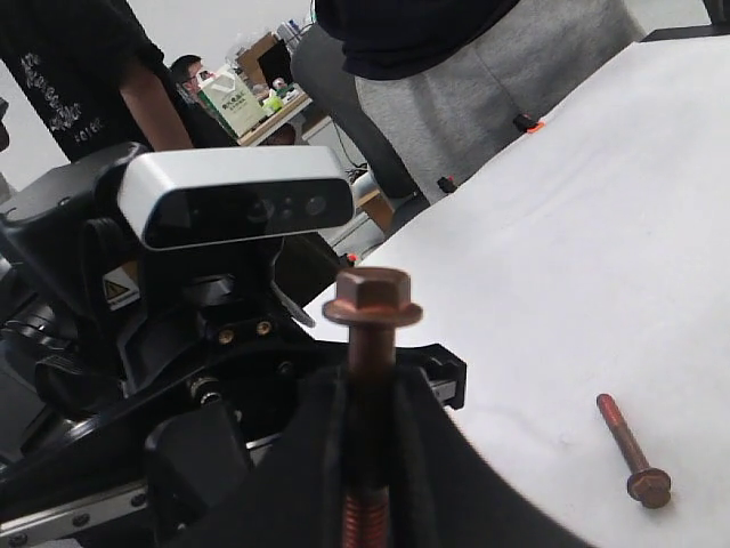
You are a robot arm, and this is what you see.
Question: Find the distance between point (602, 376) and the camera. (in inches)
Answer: 13.4 inches

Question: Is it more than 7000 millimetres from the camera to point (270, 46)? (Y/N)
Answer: N

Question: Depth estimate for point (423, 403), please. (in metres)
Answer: 0.102 metres

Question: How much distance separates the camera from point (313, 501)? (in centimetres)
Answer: 7.3 centimetres

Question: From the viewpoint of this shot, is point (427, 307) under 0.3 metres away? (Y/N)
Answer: N

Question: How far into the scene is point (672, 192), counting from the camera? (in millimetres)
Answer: 430 millimetres

